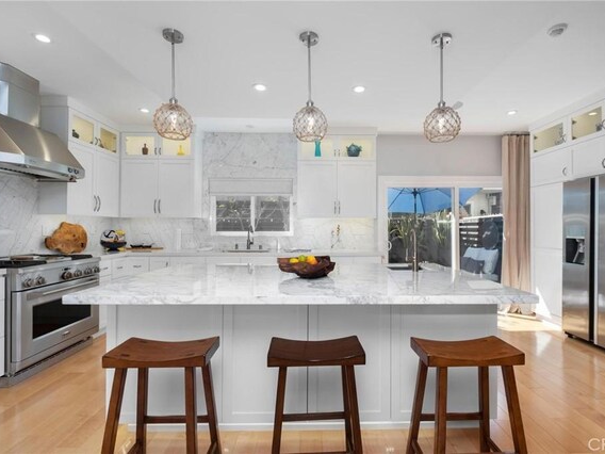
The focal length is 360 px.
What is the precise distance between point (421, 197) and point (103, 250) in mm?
4532

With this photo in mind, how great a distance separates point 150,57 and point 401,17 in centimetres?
178

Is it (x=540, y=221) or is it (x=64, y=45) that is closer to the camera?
(x=64, y=45)

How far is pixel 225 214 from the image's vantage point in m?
5.37

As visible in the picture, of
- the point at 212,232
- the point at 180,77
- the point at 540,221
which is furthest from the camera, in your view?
the point at 212,232

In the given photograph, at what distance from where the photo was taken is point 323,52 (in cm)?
264

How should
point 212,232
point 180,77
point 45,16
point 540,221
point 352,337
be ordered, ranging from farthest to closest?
point 212,232
point 540,221
point 180,77
point 45,16
point 352,337

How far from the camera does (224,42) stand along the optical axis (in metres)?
2.51

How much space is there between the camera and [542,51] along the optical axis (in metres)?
2.81

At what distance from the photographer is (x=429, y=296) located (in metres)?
1.67

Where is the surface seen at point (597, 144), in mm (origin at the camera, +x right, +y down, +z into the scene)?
(3058, -857, 3671)

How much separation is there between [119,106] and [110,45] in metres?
1.83

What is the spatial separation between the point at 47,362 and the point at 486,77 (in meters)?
4.67

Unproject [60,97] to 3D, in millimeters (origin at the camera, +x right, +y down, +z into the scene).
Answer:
(-2523, -1349, 3870)

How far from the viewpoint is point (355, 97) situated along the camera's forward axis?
3.62 m

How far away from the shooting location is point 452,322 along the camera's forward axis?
2.06 metres

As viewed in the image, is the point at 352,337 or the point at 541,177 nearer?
the point at 352,337

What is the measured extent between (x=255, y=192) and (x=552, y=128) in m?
3.95

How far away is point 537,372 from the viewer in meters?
3.00

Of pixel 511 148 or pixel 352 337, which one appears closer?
pixel 352 337

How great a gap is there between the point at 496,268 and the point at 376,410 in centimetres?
408

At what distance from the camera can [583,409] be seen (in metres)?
2.37

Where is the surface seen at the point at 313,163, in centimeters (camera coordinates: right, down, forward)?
(16, -87, 501)
